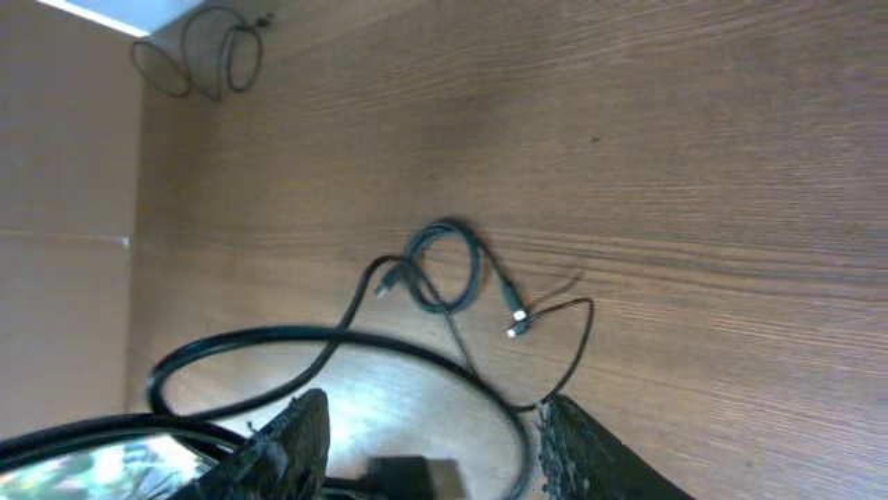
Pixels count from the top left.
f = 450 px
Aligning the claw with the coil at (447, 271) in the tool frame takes 0.2 inches to the right and 5.1 inches down.
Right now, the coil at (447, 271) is 13.5 inches from the gripper tips.
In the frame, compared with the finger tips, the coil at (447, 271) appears higher.
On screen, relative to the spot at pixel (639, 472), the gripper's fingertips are higher.
